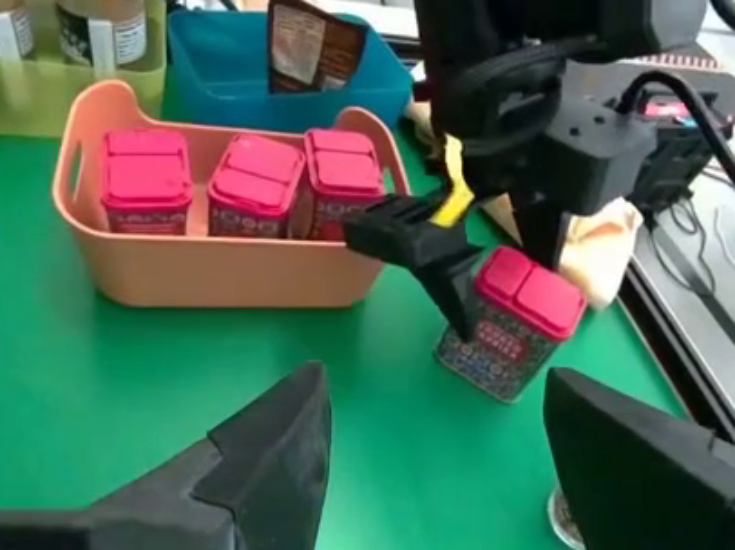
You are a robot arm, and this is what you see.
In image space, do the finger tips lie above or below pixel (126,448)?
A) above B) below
A
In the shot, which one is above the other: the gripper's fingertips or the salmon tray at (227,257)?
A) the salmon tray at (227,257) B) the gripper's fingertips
A
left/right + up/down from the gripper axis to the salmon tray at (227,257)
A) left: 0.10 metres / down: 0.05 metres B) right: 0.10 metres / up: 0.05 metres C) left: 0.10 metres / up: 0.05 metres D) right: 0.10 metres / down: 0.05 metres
A
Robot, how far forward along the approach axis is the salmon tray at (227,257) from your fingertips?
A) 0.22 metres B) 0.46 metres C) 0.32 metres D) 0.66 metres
A
